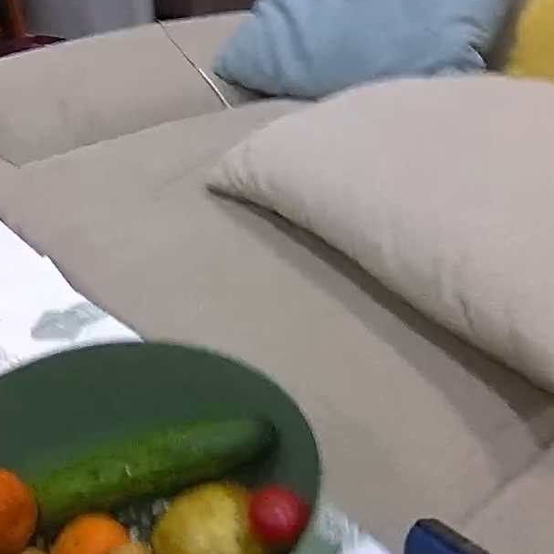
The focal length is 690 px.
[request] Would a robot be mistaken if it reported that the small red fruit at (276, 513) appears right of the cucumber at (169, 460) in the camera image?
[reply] no
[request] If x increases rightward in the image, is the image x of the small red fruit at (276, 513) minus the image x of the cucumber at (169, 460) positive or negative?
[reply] positive
